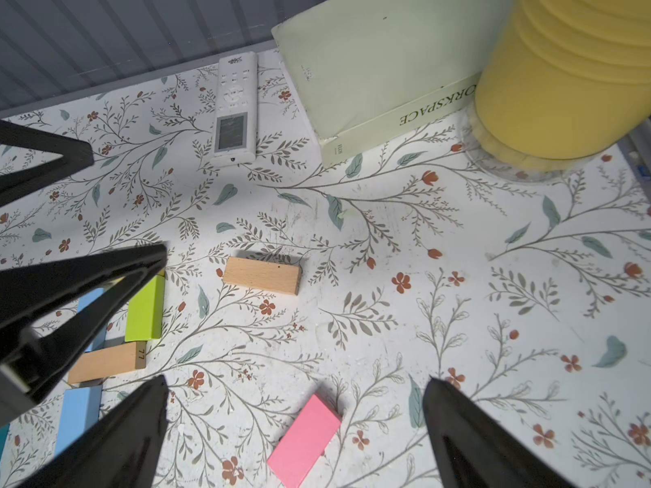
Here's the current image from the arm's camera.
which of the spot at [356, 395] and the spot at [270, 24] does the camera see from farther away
The spot at [270, 24]

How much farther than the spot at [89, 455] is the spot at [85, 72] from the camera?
About 351 millimetres

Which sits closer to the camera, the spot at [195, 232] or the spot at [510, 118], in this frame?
The spot at [510, 118]

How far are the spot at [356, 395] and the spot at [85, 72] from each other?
About 594 millimetres

